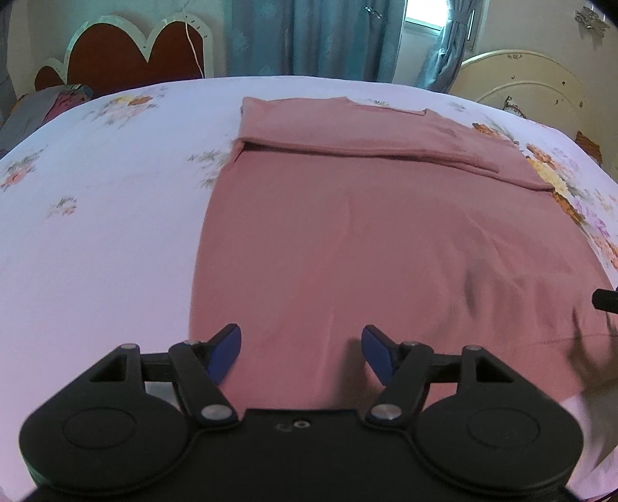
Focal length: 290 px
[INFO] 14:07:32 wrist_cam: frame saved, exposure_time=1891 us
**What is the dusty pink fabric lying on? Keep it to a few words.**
On the floral sheet

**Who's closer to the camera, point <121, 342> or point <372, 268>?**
Point <121, 342>, by the look of it.

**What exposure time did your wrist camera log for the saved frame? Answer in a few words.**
1891 us

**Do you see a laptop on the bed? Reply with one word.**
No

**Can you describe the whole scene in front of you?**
I'm looking at a bed covered with a pale floral sheet, and a piece of dusty pink fabric is laid out on it with its far edge folded over. My black gripper with blue-tipped fingers is in the foreground. Behind the bed are blue-green curtains, a bright window and curved headboard-like panels.

